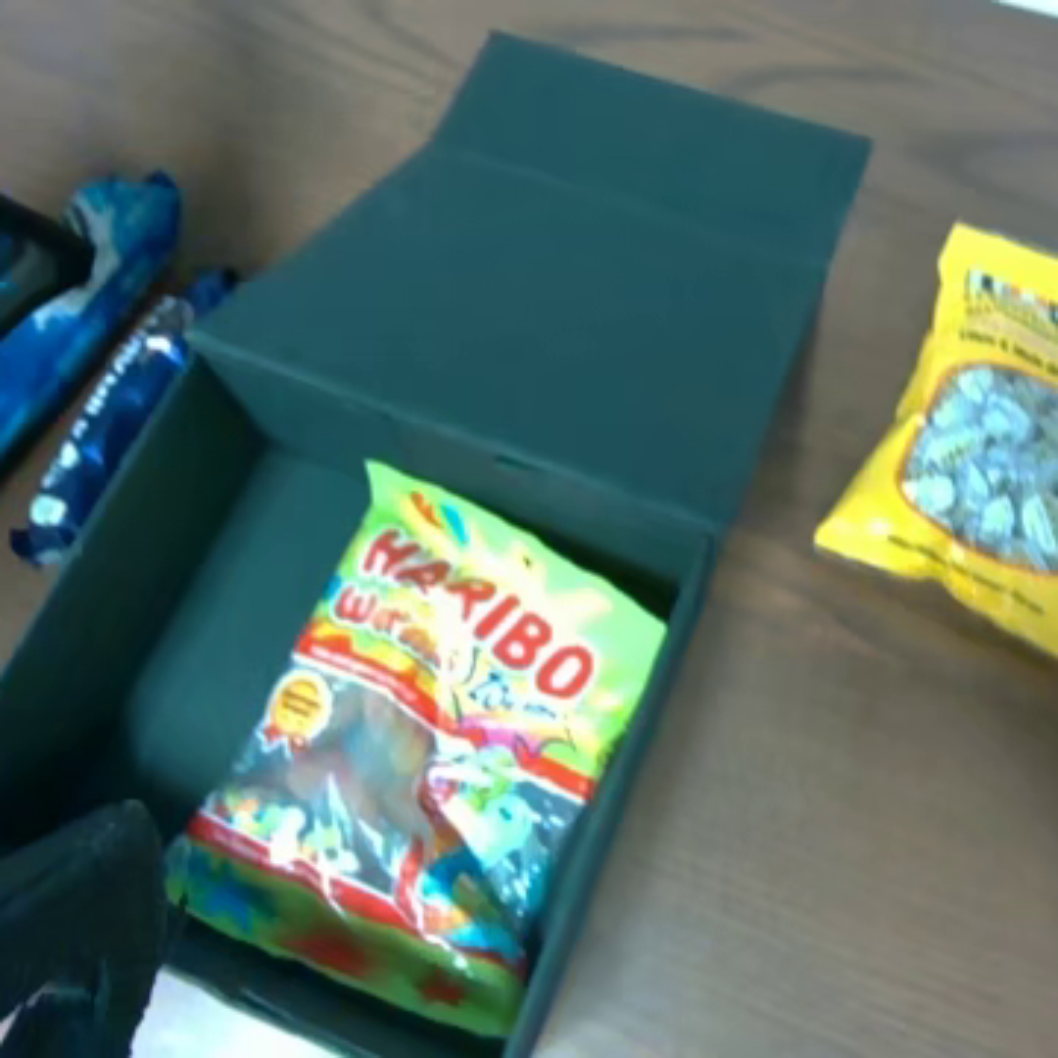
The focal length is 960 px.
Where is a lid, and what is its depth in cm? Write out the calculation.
Pixel: (553, 295)
Edge pixels: (370, 191), (804, 339)
Span in pixels = √((804 - 370)² + (339 - 191)²) = 459 px
Real span ≈ 20.2 cm
Depth = focal length × real span / span in pixels = 960 × 20.2 / 459 = 42.2 cm
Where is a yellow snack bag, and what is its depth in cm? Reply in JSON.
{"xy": [991, 486], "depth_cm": 36.6}
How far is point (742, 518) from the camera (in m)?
0.394
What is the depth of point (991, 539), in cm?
36.1
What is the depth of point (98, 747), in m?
0.363
